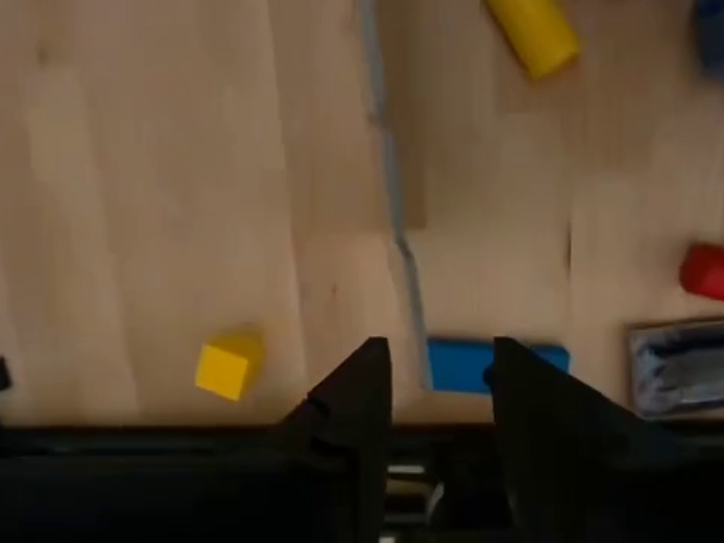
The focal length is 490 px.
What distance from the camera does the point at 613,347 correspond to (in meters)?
0.278

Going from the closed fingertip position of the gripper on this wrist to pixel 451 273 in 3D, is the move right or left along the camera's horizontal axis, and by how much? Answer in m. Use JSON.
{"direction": "right", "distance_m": 0.037}

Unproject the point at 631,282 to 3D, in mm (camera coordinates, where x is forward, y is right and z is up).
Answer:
(270, 154, -6)

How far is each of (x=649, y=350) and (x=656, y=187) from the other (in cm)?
9.2

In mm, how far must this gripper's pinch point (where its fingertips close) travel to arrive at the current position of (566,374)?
32

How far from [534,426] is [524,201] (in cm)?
21.9

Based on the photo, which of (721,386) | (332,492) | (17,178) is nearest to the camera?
(332,492)

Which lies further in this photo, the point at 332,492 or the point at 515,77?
the point at 515,77

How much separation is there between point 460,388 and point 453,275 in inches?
2.65

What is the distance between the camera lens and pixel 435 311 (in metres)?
0.293

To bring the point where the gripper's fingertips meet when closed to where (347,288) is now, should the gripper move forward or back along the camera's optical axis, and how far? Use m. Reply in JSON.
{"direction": "forward", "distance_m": 0.190}

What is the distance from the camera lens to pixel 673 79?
24.8cm

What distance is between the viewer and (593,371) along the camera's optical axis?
0.931ft

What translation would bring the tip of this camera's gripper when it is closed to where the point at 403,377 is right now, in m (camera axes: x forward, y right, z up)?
(0.194, 0.010, -0.047)

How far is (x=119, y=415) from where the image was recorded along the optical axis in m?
0.340

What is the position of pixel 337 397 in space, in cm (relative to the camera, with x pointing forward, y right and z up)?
(7.4, -0.4, -1.9)

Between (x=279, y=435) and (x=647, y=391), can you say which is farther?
(x=647, y=391)

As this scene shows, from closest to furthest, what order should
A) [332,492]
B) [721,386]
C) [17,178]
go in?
1. [332,492]
2. [721,386]
3. [17,178]

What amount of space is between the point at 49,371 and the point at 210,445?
126 millimetres

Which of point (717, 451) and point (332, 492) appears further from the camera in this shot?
point (717, 451)

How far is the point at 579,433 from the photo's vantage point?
2.44 inches

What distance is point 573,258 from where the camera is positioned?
10.76 inches

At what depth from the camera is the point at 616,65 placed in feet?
0.826

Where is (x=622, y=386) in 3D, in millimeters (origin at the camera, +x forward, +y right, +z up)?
(281, 156, -69)

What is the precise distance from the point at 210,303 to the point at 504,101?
21.4 cm

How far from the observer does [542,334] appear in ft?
0.931

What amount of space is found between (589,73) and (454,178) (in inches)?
3.54
